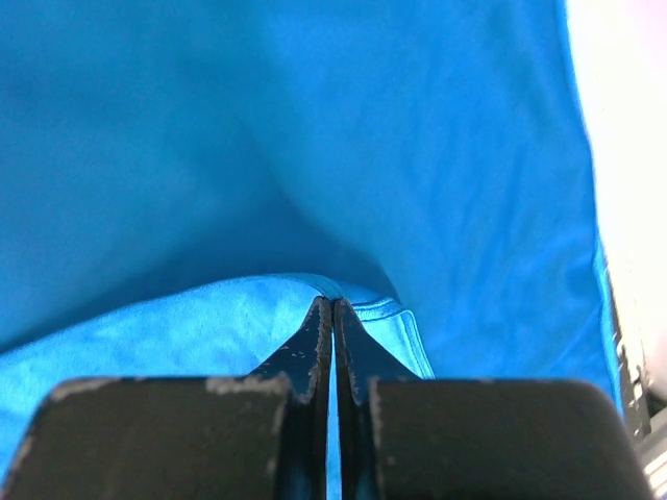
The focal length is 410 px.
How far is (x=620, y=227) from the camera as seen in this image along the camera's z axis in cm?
26.2

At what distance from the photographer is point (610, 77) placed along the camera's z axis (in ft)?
0.723

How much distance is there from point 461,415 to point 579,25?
23.7cm

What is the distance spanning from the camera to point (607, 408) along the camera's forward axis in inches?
1.30

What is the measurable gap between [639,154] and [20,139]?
31.1cm

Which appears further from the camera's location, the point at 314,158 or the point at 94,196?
the point at 314,158

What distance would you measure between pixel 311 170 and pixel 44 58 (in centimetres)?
9.9

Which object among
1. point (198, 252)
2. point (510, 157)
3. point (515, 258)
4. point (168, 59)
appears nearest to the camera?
point (168, 59)

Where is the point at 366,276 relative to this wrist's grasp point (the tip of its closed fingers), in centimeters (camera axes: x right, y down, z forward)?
(1.6, -0.9, 5.1)

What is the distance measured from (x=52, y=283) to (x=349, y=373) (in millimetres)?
136

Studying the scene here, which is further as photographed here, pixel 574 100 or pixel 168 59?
pixel 574 100

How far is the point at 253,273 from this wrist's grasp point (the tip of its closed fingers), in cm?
4.9

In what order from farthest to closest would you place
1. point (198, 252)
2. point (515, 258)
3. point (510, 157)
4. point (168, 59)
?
point (515, 258), point (510, 157), point (198, 252), point (168, 59)

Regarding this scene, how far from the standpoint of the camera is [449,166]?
195 millimetres

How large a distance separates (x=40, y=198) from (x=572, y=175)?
249 mm

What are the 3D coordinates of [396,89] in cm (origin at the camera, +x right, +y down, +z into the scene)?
(2.5, -7.1, 17.4)

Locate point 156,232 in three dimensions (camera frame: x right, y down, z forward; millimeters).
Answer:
(-72, -9, 163)

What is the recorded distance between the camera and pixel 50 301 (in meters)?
0.158

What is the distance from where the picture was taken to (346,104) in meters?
0.170

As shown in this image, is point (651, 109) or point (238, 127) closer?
point (238, 127)

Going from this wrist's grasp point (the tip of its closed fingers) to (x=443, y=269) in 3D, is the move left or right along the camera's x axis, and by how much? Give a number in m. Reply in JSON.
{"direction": "right", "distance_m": 0.057}

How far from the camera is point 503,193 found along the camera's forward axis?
0.211m

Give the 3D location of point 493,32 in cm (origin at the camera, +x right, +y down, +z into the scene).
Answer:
(6.9, -9.9, 18.0)

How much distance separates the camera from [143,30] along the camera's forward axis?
0.456 feet

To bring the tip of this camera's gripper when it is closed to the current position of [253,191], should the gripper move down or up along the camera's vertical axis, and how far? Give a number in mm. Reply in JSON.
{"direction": "up", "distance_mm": 46}

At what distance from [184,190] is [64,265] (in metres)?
0.054

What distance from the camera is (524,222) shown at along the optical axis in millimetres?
222
